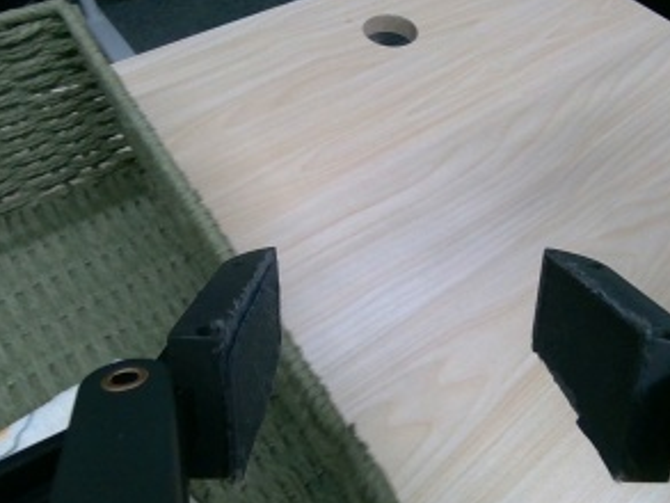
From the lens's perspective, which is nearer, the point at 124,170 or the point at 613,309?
the point at 613,309

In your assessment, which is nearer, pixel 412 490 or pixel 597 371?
pixel 597 371

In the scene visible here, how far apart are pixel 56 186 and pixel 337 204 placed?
0.179 meters

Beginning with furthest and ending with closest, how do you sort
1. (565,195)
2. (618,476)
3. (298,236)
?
1. (565,195)
2. (298,236)
3. (618,476)

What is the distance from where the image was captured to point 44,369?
26.6 cm

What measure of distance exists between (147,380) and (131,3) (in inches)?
74.19

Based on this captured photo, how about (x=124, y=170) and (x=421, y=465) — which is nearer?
(x=421, y=465)

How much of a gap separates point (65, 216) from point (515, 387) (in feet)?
0.952

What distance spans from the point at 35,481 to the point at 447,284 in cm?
26.0

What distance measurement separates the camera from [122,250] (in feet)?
1.005

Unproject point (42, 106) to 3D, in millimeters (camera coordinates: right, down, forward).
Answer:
(-161, -80, 284)

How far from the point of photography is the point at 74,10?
0.250 metres

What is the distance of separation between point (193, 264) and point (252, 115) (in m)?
0.138

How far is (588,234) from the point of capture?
323mm

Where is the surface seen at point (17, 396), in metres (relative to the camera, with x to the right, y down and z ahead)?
(-0.160, 0.073, 0.259)

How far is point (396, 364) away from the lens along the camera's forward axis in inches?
10.75

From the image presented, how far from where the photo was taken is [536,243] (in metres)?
0.319

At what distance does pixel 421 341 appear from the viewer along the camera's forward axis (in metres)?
0.280

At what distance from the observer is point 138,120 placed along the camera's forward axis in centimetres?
20.4

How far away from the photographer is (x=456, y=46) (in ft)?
1.419

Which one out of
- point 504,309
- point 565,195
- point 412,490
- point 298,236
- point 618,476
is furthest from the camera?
point 565,195

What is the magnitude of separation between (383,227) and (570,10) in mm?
330

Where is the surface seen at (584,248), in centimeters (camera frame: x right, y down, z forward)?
(16.5, -0.2, 31.7)
